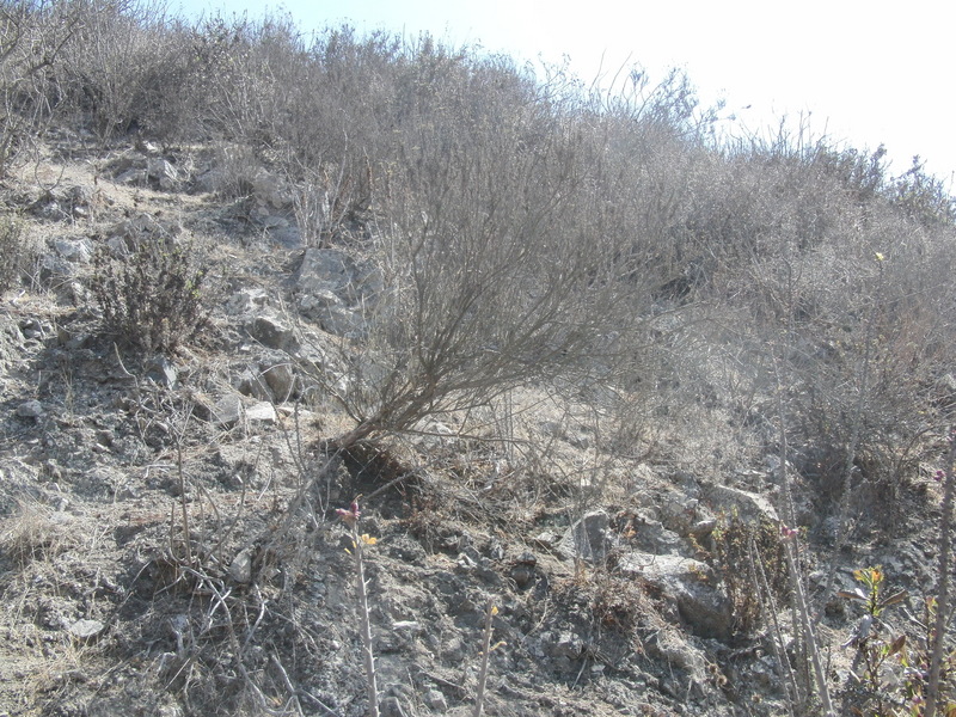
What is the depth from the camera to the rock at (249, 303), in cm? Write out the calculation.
Opposite edges: (225, 306), (268, 295)
True size across the line of sight ~ 26.4 cm
Size in the image = sqrt((268 - 225)**2 + (306 - 295)**2) = 44 px
Focal length ~ 790 px
Distance = focal length * true size / size in the image = 790 * 26.4 / 44 = 474.0 cm
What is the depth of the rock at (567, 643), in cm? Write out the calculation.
Opposite edges: (547, 645), (583, 645)
True size across the line of sight ~ 14.1 cm
Size in the image = 583 - 547 = 36 px
Distance = focal length * true size / size in the image = 790 * 14.1 / 36 = 309.4 cm
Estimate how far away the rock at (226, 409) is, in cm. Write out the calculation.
Opposite edges: (228, 393), (228, 425)
True size across the line of sight ~ 14.9 cm
Size in the image = 425 - 393 = 32 px
Distance = focal length * true size / size in the image = 790 * 14.9 / 32 = 367.8 cm
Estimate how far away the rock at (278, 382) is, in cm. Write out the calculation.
Opposite edges: (270, 363), (286, 401)
True size across the line of sight ~ 21.5 cm
Size in the image = sqrt((286 - 270)**2 + (401 - 363)**2) = 41 px
Distance = focal length * true size / size in the image = 790 * 21.5 / 41 = 414.3 cm
